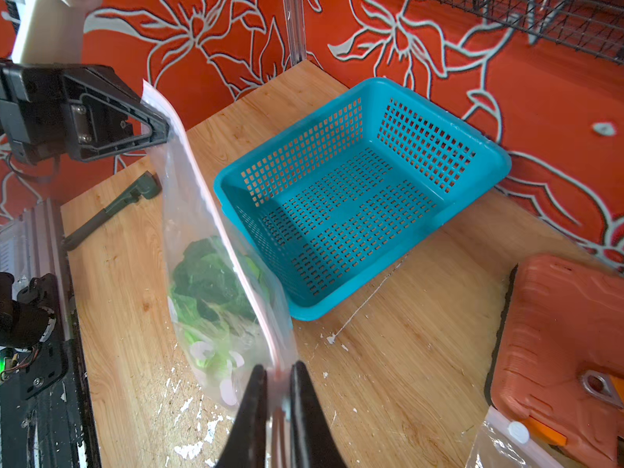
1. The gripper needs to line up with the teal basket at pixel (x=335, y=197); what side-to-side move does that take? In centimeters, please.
Probably 10.0 cm right.
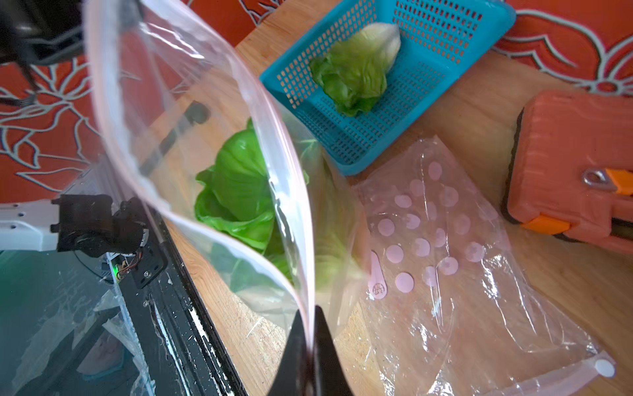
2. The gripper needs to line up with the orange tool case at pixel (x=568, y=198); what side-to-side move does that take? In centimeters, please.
Probably 32.1 cm right.
